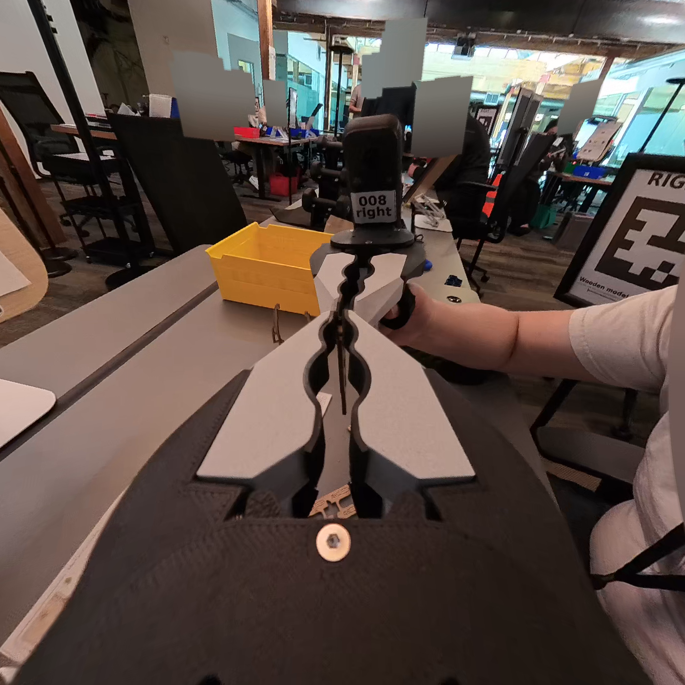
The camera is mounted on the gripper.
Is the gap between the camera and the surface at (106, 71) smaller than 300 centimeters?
No
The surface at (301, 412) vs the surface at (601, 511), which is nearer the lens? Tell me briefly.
The surface at (301, 412) is closer.
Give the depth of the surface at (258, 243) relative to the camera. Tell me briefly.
Estimated at 70.0 centimeters.
